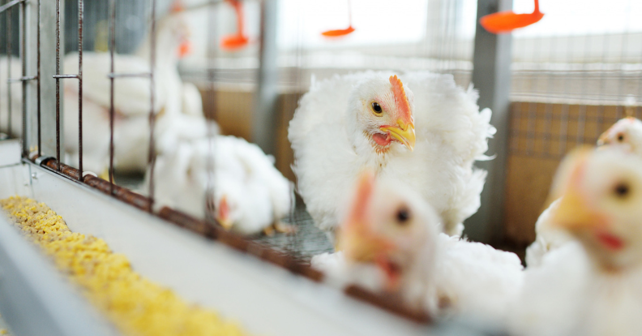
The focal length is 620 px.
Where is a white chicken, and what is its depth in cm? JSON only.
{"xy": [419, 257], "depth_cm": 59.3}
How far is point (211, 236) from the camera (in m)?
0.638
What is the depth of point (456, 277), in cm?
67.6
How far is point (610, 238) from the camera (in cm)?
52.3
